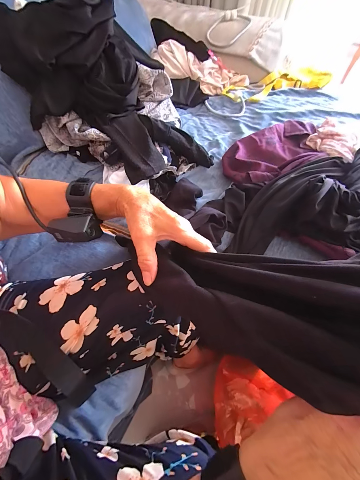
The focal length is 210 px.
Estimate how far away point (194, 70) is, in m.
0.73
